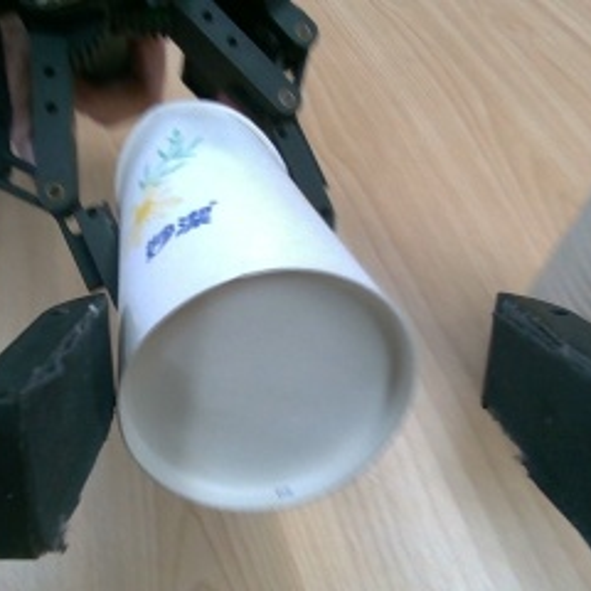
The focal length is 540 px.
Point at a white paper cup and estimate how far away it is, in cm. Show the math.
Location: (267, 343)
Edge pixels: (120, 306), (389, 303)
Size in pixels = sqrt((389 - 120)^2 + (306 - 303)^2) = 269 px
Real size ≈ 4.8 cm
Depth = focal length * real size / size in pixels = 540 * 4.8 / 269 = 9.6 cm
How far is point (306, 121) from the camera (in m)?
0.348
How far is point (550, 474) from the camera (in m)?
0.083
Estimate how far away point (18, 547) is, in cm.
6.9
